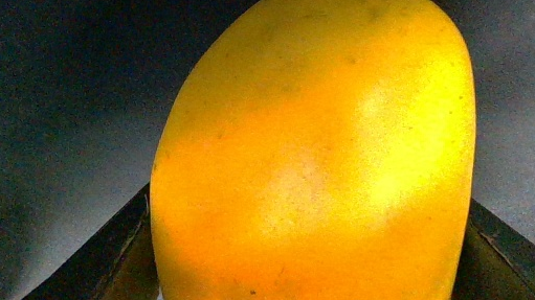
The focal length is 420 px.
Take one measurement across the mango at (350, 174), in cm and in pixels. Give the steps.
True size ≈ 5.6 cm
Endpoints: (161, 135), (470, 200)
Size in pixels = √((470 − 161)² + (200 − 135)²) = 316 px
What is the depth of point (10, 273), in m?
0.143
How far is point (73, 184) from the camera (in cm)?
13.1
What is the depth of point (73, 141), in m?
0.127
